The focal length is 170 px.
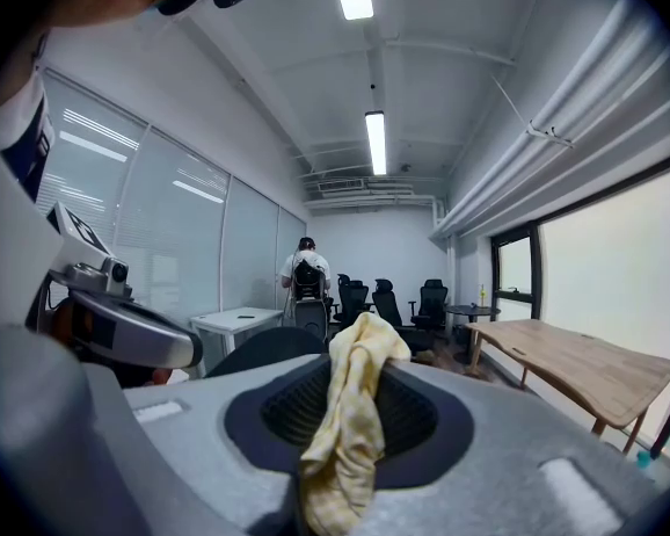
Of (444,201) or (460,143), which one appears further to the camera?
(444,201)

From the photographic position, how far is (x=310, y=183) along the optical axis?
395.7cm

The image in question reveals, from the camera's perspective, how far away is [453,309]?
231.9cm

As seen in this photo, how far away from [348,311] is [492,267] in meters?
2.58

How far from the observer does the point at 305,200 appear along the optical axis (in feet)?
13.97

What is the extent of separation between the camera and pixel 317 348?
351mm

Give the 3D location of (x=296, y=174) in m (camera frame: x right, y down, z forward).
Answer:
(-0.911, -2.151, 3.756)

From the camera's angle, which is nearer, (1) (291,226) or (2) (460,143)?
(2) (460,143)

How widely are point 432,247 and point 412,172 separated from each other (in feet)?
5.94

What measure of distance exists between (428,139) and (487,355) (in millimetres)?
3702

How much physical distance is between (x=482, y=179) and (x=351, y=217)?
10.239 ft

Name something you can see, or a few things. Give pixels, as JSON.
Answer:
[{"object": "person", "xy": [304, 268]}]

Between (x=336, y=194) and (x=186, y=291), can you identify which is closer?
(x=186, y=291)

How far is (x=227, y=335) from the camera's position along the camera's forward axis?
4.505 ft

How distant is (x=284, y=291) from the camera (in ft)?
11.22

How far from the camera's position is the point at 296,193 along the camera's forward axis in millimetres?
3814

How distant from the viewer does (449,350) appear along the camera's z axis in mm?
2497

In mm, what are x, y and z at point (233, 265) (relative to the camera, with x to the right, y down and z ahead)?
(-1385, -44, 2230)
